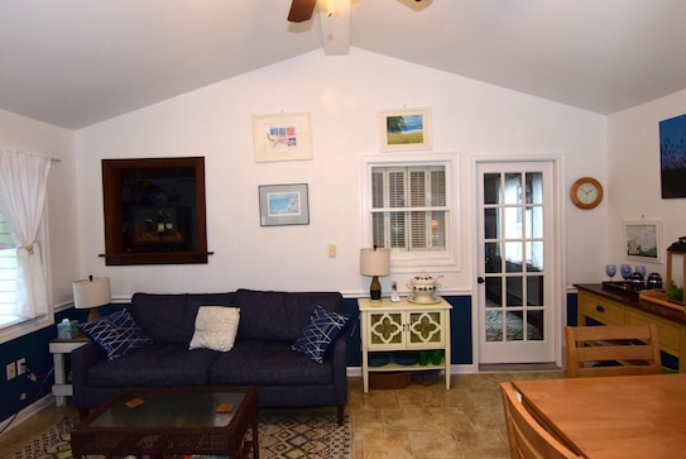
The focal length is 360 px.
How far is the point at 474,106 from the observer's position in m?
3.37

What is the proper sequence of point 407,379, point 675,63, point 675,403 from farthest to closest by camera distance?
point 407,379 > point 675,63 > point 675,403

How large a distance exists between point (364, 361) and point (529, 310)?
1.75 meters

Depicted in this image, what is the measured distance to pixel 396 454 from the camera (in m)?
2.30

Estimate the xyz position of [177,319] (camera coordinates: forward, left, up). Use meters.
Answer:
(3.15, 1.44, -0.78)

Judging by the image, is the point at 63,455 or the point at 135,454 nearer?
the point at 135,454

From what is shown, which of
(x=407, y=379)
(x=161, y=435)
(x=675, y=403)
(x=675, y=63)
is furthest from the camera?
(x=407, y=379)

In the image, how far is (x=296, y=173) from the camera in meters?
3.43

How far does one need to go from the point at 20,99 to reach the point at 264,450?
3087mm

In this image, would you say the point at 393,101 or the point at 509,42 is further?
the point at 393,101

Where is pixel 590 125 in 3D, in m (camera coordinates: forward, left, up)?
(3.37, -2.34, 0.98)

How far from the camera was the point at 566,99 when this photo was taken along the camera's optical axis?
3254 mm

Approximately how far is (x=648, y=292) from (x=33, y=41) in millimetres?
4471

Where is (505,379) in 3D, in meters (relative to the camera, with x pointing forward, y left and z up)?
(3.28, -1.49, -1.37)

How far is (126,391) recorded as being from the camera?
2.32m

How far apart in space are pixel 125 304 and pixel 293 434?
7.12 ft

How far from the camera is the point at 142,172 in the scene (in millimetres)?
3586

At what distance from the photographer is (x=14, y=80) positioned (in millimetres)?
2451

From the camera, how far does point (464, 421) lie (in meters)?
2.65

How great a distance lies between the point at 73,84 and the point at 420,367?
11.7 ft

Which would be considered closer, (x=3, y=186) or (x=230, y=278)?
(x=3, y=186)

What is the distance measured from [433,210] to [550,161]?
120 cm

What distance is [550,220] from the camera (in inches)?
137
